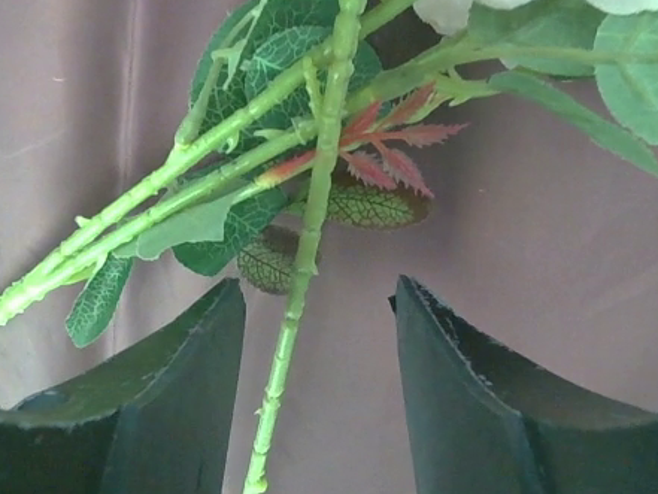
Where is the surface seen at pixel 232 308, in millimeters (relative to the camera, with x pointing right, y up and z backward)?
(-21, -13, -124)

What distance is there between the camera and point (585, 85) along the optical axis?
0.469 ft

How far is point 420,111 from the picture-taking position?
0.435 ft

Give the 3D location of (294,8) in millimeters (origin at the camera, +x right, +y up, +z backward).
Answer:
(-8, 54, -128)

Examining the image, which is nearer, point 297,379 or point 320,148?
point 320,148

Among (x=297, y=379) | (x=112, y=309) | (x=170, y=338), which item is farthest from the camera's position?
(x=297, y=379)

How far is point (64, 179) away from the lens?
166mm

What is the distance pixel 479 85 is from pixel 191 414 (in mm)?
90

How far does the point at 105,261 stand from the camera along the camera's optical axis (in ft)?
0.51

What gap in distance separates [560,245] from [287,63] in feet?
0.31

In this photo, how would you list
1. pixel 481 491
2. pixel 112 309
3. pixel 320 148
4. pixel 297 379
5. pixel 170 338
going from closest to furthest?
pixel 481 491 < pixel 170 338 < pixel 320 148 < pixel 112 309 < pixel 297 379

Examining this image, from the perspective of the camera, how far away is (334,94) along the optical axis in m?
0.12

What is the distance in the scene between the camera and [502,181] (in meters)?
0.16

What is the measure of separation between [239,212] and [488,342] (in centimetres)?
7.2

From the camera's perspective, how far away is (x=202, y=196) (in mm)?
144

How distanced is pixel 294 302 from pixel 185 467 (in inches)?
3.05

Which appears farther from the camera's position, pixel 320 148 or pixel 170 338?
pixel 320 148

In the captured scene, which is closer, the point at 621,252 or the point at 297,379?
the point at 621,252

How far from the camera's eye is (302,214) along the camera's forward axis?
14.8 centimetres

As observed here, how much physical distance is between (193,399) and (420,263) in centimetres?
10.1

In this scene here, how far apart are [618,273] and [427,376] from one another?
0.10 meters

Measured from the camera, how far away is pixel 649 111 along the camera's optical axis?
0.10 metres

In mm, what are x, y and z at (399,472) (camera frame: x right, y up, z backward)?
(25, -79, -206)
